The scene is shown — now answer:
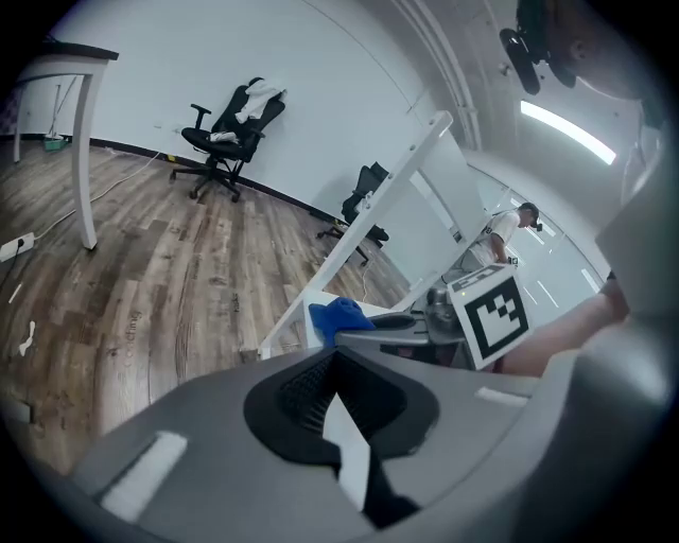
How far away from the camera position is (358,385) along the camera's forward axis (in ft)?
0.26

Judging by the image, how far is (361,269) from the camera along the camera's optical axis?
5.882ft

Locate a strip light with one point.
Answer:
[569,127]

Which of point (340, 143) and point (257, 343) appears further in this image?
point (340, 143)

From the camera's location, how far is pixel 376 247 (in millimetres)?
3092

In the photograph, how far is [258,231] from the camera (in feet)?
3.76

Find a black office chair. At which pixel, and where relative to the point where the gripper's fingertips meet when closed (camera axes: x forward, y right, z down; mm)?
[229,139], offset (758, -778, -1002)

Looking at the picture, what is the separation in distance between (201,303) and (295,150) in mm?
1839

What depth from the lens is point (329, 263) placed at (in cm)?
32.7

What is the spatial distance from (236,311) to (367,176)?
1.92m

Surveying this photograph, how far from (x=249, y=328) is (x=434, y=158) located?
0.79 metres

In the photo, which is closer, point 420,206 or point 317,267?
point 420,206

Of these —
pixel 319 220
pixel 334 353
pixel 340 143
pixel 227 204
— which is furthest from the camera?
pixel 319 220

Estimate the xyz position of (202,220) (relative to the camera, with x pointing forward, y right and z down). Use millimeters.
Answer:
(855, -864, -314)

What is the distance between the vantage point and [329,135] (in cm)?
158.6

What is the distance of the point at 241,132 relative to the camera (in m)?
1.05

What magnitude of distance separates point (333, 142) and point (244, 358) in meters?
2.23

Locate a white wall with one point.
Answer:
(317,85)

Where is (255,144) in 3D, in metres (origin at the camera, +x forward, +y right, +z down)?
(1.090, -0.674, -1.052)

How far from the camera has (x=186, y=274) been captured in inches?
22.56
